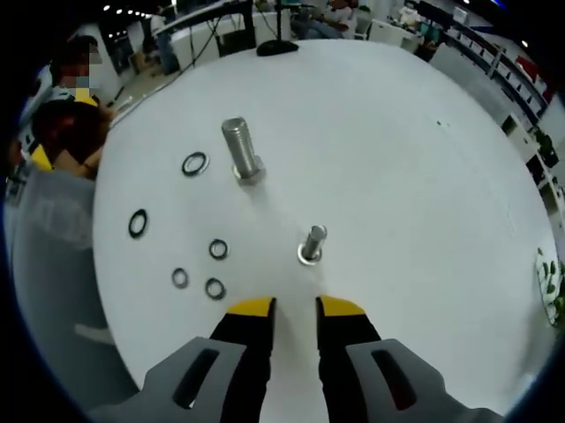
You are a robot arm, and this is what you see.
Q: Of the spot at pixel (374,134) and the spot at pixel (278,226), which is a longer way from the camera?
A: spot at pixel (374,134)
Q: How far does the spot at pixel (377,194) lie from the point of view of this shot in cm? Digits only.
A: 17.1
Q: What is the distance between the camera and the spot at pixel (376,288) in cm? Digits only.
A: 13.6
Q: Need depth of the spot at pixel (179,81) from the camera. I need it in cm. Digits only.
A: 30.7
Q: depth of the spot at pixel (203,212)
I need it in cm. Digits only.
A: 16.7
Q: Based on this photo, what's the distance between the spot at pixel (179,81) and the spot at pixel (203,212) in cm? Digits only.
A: 39.4
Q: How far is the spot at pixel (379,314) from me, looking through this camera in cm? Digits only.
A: 12.7
